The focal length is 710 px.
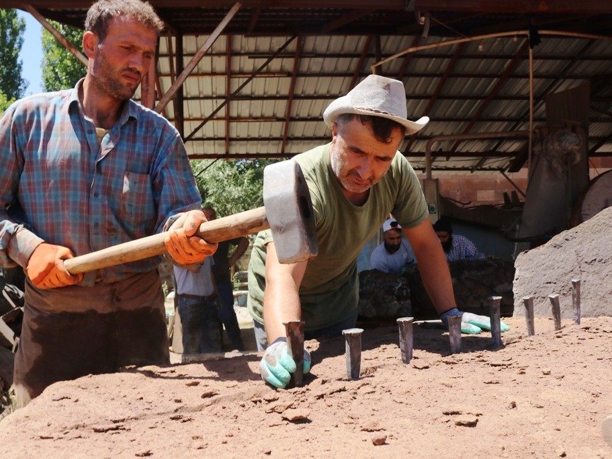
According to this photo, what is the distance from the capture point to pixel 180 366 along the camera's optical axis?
2585mm

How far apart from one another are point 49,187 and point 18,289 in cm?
535

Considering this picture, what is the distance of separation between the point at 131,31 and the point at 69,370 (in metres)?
1.26

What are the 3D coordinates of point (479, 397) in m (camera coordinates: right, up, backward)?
(0.49, -0.48, -2.02)

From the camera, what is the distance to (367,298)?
20.8ft

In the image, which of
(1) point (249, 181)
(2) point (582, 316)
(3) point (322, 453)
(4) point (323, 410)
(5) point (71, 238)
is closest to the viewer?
(3) point (322, 453)

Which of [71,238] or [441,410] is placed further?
[71,238]

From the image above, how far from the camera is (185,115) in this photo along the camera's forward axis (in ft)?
35.5

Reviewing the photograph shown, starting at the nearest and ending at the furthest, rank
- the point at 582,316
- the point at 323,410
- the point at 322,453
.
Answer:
the point at 322,453
the point at 323,410
the point at 582,316

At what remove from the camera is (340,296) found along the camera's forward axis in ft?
10.1

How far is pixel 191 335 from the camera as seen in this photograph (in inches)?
286

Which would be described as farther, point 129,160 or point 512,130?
point 512,130

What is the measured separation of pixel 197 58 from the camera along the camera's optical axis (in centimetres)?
644

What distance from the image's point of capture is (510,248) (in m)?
10.1

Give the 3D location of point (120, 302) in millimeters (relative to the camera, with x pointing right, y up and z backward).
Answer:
(-695, -275, -2638)

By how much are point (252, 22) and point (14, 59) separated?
2648 cm

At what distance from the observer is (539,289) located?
3.69m

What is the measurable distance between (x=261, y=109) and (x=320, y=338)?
319 inches

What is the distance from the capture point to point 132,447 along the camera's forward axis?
1.77 metres

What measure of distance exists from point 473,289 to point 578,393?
4732mm

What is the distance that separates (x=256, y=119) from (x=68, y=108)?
8476 mm

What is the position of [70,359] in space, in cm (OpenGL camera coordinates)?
(-87, -48, -261)

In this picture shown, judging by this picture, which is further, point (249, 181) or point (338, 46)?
point (249, 181)
